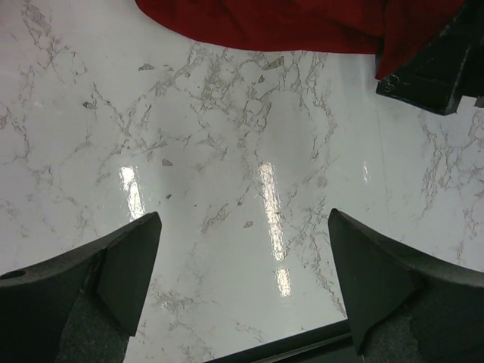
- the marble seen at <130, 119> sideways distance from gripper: 4 in left.
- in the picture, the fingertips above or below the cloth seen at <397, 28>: Below.
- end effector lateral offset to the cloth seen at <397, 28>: 6 in right.
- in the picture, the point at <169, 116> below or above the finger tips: Above.
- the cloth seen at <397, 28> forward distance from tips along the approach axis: 9 in.
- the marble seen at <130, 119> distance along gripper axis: 6 in.
